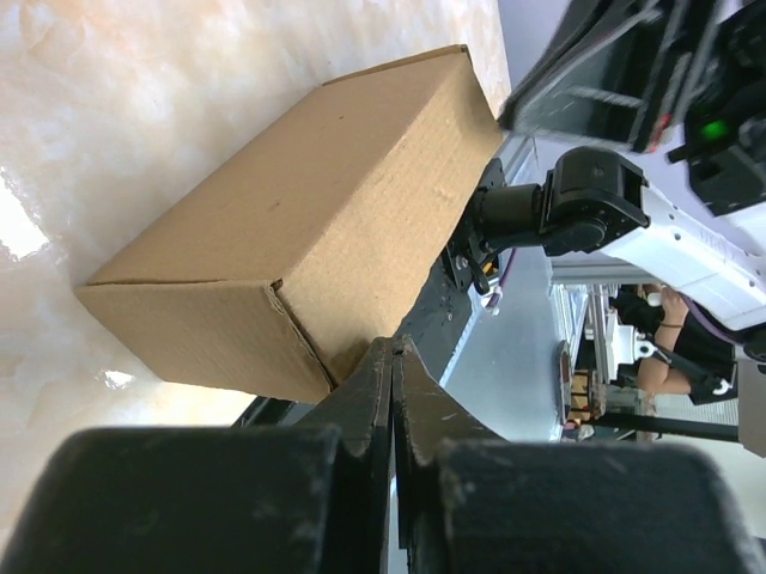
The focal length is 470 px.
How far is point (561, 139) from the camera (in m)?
0.23
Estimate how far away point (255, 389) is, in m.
0.15
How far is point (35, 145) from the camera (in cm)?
14.8
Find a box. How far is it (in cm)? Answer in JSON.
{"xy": [259, 289], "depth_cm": 11.4}
